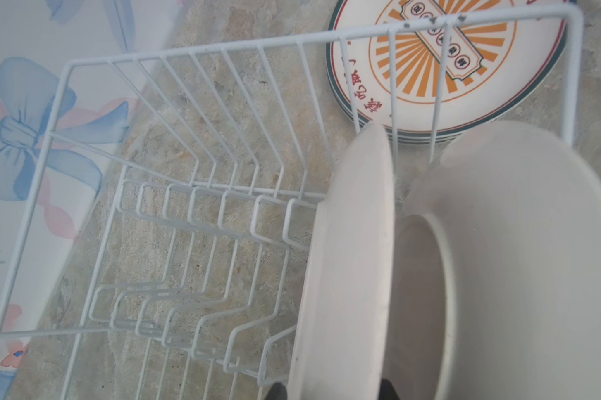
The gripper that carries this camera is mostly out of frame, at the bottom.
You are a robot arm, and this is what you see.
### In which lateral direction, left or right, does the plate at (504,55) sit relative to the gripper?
My answer: right.

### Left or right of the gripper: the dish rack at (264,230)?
For the dish rack at (264,230), it's left.

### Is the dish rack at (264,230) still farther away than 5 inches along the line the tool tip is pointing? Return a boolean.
true

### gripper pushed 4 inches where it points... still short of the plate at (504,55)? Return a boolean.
true

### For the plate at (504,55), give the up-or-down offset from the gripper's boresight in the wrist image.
Estimate: 4.3 inches up.

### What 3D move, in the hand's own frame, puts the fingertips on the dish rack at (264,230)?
You'd move 2.2 inches left, 1.1 inches down and 7.3 inches forward.

